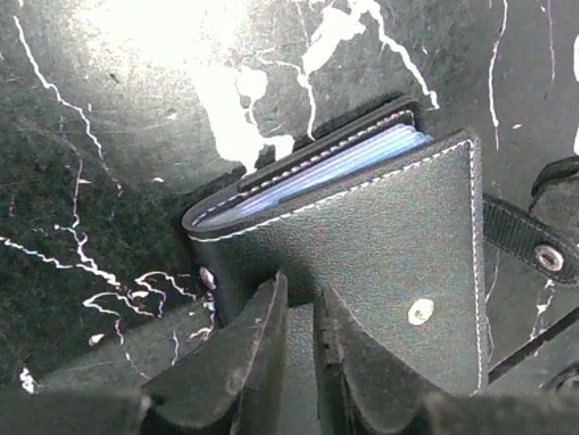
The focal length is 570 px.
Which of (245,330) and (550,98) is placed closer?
(245,330)

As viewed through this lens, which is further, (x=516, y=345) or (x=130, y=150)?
(x=516, y=345)

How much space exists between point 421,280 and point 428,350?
30mm

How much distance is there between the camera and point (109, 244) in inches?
5.26

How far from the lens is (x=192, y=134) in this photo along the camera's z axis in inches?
5.19

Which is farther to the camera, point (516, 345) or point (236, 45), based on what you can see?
point (516, 345)

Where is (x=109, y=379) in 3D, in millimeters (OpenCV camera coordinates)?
(-48, 43, 152)

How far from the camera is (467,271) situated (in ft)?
0.556

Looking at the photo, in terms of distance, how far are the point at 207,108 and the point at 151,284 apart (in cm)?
4.7

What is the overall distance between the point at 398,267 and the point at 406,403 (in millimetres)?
87

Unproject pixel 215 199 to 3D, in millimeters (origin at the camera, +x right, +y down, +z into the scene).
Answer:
(-18, -4, 141)

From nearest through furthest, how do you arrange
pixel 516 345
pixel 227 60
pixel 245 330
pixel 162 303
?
1. pixel 245 330
2. pixel 227 60
3. pixel 162 303
4. pixel 516 345

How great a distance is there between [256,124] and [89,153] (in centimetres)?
4.0

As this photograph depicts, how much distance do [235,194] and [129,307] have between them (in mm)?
39

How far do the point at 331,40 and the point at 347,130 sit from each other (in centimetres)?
2.5

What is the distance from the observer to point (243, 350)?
0.097 meters

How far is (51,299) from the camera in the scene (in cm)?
13.2

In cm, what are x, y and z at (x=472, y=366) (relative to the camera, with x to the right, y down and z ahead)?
(6.3, 5.1, 19.4)

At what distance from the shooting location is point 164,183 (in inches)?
5.27

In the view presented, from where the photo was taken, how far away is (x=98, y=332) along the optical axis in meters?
0.143

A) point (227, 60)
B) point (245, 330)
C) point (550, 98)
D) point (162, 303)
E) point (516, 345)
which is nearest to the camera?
point (245, 330)

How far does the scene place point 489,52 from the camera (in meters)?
0.172

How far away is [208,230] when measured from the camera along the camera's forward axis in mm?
134
